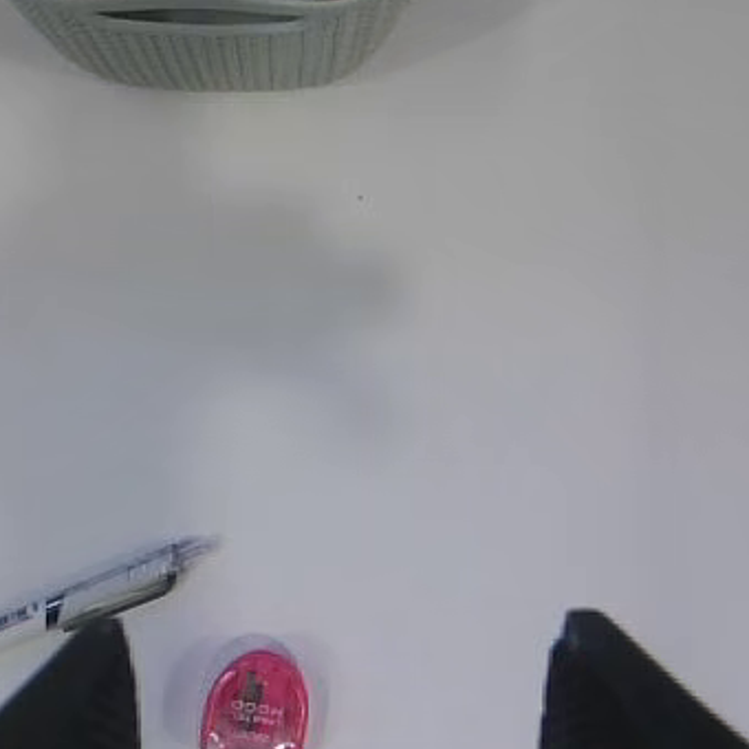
Operator: Using the blue-grey pen at (x=146, y=580) as the origin, is the pink pencil sharpener at (x=258, y=701) up or down along the image's vertical axis?
Robot: down
Operator: Are the fingers to the right of the pink pencil sharpener at (x=258, y=701)? Answer yes or no.
Robot: yes
Operator: If the gripper moves 41 centimetres straight forward, do its fingertips undershoot the position level with the pink pencil sharpener at (x=258, y=701)? Answer yes or no.
Robot: no
